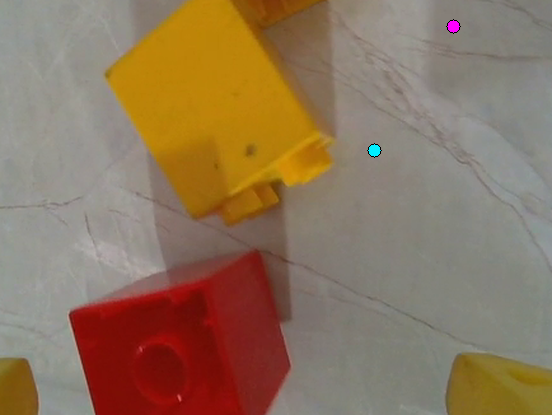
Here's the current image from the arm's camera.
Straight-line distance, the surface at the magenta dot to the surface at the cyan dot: 0.03 metres.
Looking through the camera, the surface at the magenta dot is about 0.12 metres away.
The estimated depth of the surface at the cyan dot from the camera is 0.12 metres.
